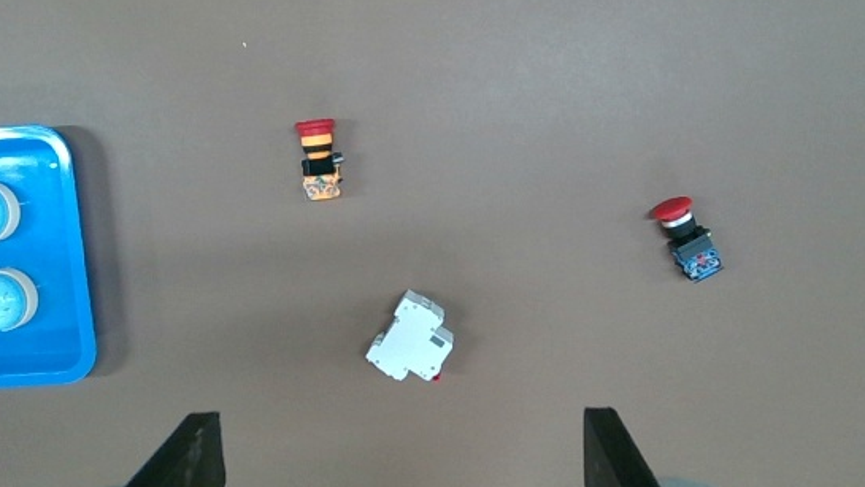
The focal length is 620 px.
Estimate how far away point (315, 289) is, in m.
0.633
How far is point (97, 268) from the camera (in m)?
0.640
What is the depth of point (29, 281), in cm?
63.9
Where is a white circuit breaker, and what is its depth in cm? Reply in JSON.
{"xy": [416, 341], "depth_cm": 59.8}
